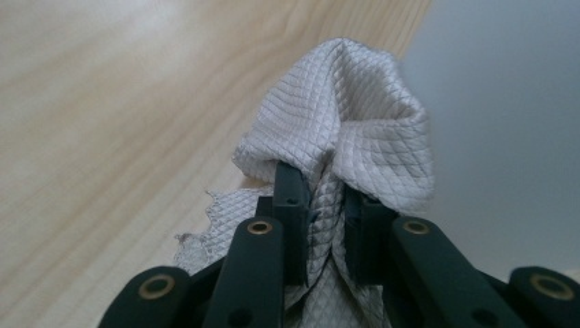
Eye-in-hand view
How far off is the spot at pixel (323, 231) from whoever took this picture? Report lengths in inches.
3.5
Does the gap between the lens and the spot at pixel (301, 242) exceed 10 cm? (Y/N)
N
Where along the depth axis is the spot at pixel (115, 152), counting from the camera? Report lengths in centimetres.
14.6
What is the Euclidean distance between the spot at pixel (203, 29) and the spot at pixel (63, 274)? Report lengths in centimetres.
15.1
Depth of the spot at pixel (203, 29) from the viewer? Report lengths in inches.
7.3
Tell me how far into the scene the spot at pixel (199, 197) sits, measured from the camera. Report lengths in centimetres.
13.9
